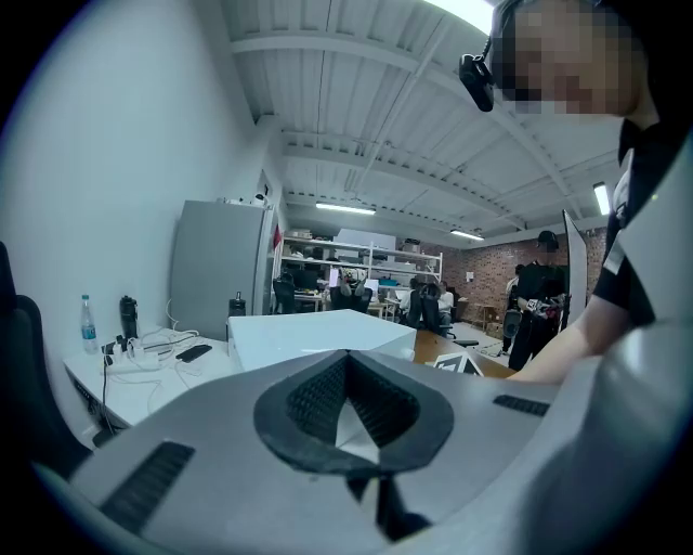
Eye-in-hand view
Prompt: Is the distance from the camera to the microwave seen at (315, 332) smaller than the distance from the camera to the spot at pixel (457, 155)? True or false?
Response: True.

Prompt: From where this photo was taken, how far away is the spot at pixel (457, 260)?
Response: 497.4 centimeters.

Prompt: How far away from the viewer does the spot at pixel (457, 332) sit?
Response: 355.8 centimeters.

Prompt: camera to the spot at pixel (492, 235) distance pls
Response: 372.7 centimeters.

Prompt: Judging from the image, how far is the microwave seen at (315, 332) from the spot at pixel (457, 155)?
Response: 268.2 centimeters.

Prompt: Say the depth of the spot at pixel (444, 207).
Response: 326.3 centimeters.

